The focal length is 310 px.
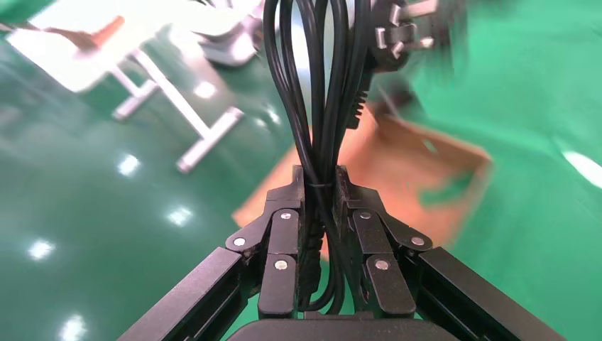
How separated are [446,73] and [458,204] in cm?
27.5

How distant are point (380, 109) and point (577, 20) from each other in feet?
1.271

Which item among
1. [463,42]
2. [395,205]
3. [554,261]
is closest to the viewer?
[554,261]

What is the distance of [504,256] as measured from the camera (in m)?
0.398

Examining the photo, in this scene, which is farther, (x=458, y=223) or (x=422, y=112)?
(x=422, y=112)

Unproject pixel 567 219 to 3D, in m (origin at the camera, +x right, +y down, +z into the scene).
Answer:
(0.345, 0.058, 0.397)

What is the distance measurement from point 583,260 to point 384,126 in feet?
1.036

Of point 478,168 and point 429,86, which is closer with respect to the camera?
point 478,168

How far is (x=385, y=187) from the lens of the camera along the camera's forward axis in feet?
1.649

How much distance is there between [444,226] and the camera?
44.1cm

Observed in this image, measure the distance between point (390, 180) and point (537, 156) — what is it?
0.695 feet

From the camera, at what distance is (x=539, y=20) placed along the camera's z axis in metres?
0.574

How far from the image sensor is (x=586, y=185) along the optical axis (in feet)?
1.341

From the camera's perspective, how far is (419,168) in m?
0.501

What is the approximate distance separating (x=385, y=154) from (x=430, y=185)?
0.096m

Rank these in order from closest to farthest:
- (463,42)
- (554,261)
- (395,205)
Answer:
1. (554,261)
2. (395,205)
3. (463,42)

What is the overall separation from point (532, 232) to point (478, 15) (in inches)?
18.52

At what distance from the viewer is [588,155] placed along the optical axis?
0.427 metres

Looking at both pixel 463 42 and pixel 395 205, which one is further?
pixel 463 42

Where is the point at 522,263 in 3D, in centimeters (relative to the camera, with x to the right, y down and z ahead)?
(28.1, 11.3, 38.9)

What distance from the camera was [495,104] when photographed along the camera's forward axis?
51.6cm

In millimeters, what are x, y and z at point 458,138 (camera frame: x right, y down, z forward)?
(258, -59, 505)

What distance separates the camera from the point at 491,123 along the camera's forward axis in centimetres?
49.9
